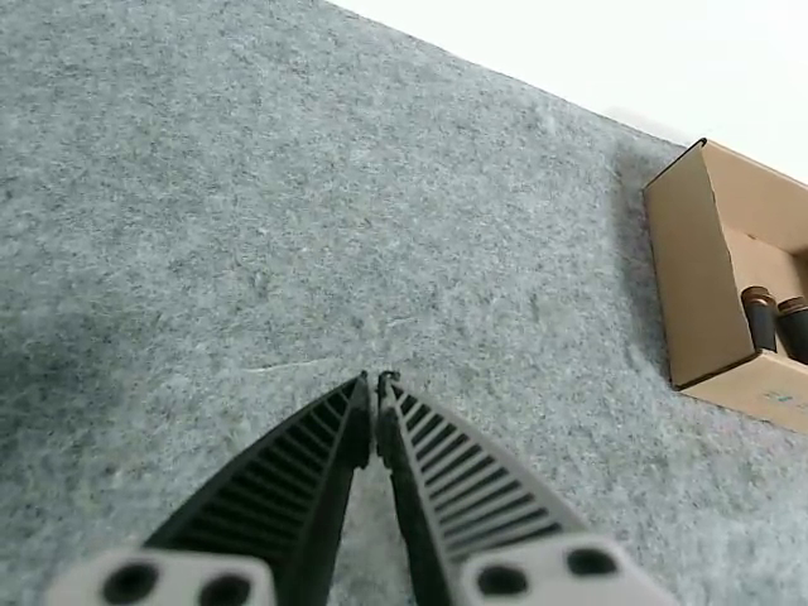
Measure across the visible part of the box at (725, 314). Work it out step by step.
Real size ≈ 15.5 cm
Endpoints: (725, 148), (725, 405)
Size in pixels = 405 - 148 = 257 px
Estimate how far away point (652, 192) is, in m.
0.375
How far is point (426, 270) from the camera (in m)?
0.278
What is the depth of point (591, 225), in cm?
34.5
